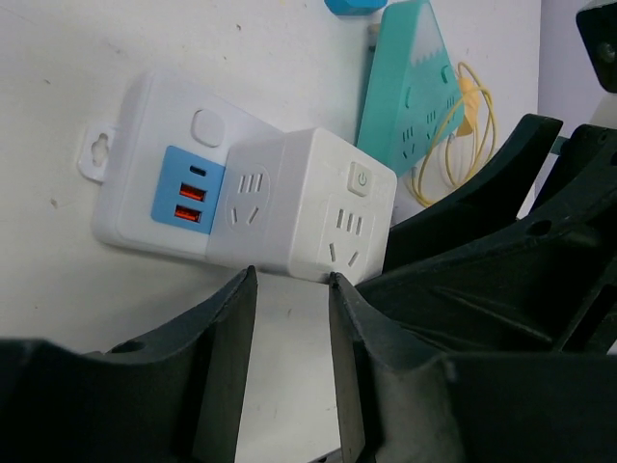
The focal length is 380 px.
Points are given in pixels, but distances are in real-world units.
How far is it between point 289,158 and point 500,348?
0.377 ft

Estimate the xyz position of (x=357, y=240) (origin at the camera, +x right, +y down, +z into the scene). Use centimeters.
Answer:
(2.1, 0.3, 15.9)

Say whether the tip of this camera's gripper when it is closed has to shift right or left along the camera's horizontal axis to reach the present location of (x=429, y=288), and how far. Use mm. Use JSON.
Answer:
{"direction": "right", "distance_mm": 55}

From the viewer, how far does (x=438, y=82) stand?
0.309 m

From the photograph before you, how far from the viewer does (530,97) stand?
2.012ft

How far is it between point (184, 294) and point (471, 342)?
142 millimetres

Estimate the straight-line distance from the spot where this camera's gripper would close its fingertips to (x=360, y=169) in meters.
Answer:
0.053

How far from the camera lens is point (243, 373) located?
121 mm

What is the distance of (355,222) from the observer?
0.158m

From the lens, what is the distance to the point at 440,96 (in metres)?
0.316

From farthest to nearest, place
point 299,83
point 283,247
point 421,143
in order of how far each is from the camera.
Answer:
point 421,143 → point 299,83 → point 283,247

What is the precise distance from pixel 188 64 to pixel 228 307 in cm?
15.4

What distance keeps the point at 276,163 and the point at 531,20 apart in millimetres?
680

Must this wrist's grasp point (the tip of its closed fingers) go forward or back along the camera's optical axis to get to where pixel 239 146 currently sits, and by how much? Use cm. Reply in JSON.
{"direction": "forward", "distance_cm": 2.4}

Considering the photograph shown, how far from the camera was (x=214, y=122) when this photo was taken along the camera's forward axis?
0.575 feet

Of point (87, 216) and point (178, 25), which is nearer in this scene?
point (87, 216)

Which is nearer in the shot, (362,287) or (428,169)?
(362,287)

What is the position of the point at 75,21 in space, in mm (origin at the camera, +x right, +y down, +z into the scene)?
(-101, -93, 164)

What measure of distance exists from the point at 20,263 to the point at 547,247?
0.204m

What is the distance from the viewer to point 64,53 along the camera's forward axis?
0.528 ft

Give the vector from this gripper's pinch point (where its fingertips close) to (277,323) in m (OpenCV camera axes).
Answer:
(-0.014, 0.041, 0.096)

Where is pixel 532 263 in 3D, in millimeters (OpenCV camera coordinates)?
(85, 11, 141)

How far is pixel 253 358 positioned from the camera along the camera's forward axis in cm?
23.2

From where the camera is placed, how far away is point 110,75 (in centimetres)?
17.4

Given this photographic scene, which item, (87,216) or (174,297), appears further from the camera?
(174,297)

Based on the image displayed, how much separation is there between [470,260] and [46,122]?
18.2 cm

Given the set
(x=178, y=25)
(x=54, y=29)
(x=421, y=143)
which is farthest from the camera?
(x=421, y=143)
